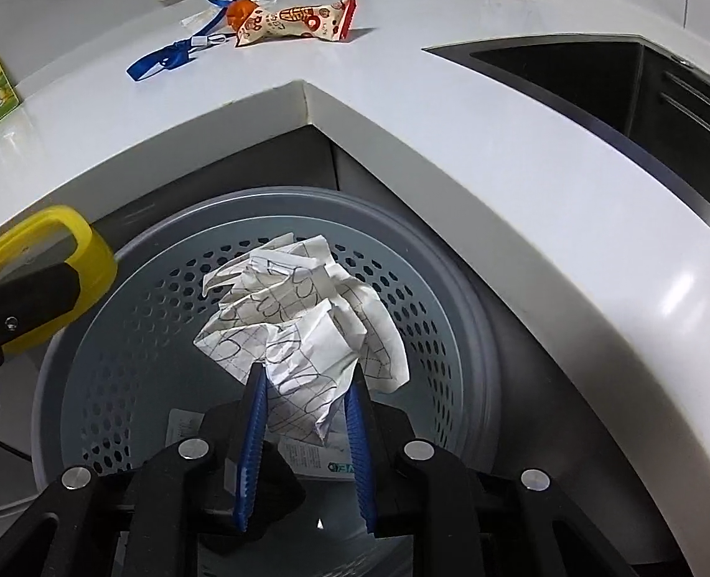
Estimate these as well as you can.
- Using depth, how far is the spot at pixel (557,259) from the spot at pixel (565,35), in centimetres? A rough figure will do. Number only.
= 35
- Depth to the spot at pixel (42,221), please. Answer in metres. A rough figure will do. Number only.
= 0.13
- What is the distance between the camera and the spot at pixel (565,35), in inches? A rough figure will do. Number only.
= 11
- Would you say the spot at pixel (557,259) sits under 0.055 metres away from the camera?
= No
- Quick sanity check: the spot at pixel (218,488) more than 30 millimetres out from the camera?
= Yes
